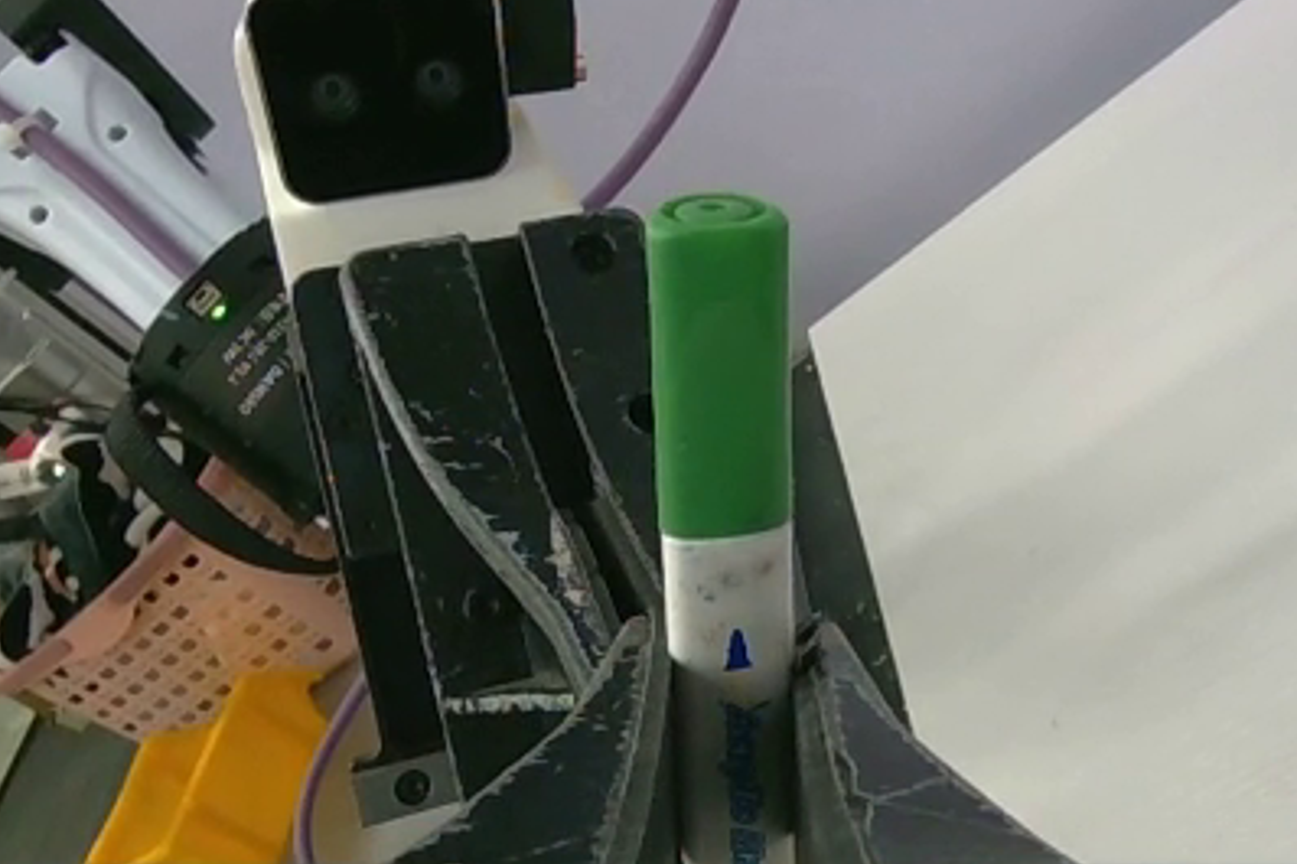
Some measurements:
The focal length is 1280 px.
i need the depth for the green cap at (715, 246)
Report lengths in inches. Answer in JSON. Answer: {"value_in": 4.3}
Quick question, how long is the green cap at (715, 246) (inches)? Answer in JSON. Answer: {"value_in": 1.2}
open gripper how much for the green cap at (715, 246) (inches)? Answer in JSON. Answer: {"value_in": 0.5}
